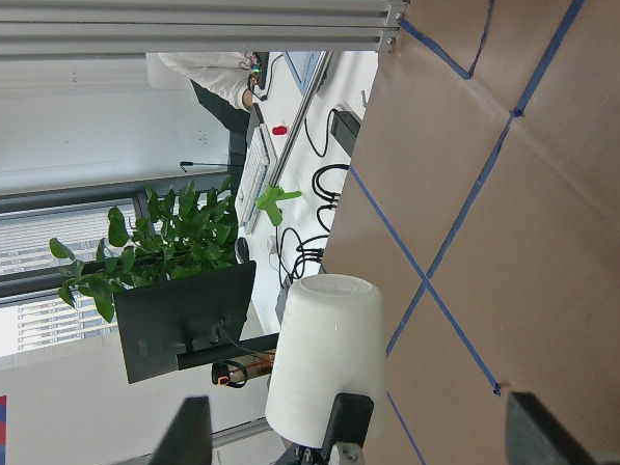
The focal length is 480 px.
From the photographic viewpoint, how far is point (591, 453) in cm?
42.9

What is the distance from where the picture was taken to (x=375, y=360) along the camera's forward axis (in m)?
0.28

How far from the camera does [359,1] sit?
53.5 centimetres

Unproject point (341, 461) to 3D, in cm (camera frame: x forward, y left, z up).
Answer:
(25.6, -1.7, -12.1)

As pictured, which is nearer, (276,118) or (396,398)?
(396,398)

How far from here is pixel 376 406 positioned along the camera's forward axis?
0.27 m

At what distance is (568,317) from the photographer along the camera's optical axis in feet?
1.41

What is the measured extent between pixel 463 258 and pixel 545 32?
0.25 metres

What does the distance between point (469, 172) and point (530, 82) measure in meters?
0.12

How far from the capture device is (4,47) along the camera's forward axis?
17.13 inches

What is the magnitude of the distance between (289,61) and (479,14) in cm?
63.4

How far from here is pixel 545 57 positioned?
1.342 ft

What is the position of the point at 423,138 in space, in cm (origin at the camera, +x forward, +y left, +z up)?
(58.0, -13.7, 11.3)

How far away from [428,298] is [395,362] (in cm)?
15.6

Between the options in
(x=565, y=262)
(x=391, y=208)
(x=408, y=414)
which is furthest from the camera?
(x=408, y=414)

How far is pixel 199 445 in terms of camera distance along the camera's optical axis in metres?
0.13

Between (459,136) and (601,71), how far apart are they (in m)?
0.17

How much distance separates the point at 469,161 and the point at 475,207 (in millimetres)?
49

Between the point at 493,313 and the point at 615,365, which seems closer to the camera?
the point at 615,365

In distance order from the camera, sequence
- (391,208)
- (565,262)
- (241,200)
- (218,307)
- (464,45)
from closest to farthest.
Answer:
(565,262), (464,45), (391,208), (218,307), (241,200)

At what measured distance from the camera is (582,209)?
1.311 feet

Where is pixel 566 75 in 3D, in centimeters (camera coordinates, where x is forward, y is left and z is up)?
(39.3, -21.2, 13.0)

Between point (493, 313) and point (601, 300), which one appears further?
point (493, 313)
